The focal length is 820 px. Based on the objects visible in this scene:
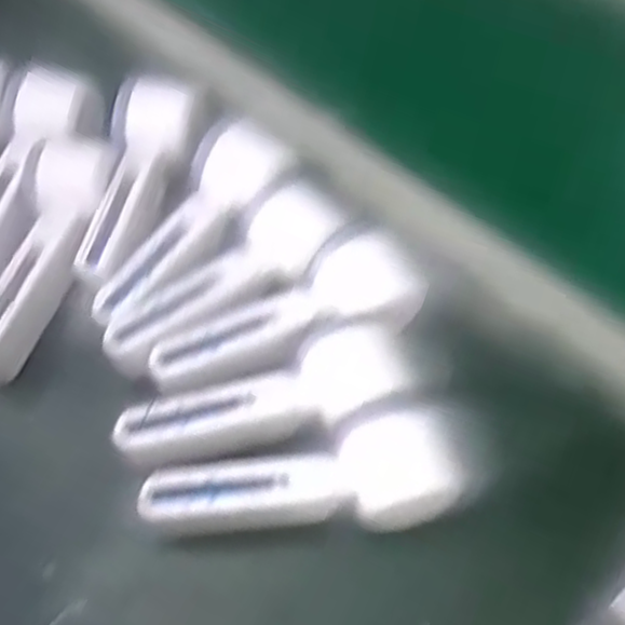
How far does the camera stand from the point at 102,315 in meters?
0.478

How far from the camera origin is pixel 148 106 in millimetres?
539

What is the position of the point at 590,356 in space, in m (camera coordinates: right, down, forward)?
(0.169, 0.027, 0.500)

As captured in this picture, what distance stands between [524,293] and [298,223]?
0.146 metres

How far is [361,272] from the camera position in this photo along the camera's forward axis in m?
0.478

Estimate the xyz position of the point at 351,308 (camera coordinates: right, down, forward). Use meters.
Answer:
(0.022, -0.002, 0.477)

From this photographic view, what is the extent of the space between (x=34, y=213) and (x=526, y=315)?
12.23 inches

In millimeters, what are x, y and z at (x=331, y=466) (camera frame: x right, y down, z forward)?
(10, 81, 427)

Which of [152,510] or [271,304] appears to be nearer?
[152,510]

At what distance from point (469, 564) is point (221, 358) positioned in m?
0.175

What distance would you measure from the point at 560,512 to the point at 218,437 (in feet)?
0.638

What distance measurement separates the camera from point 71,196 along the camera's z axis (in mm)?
530

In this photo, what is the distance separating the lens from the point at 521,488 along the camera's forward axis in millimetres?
455

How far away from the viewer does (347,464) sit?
427 mm

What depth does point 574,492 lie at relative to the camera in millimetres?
459

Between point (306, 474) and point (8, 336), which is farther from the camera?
point (8, 336)

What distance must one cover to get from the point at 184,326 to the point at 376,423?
0.125 metres

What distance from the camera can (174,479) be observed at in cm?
42.1

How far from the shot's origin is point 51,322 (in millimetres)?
497

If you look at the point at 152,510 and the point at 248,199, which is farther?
the point at 248,199

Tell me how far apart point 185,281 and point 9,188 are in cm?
13.3
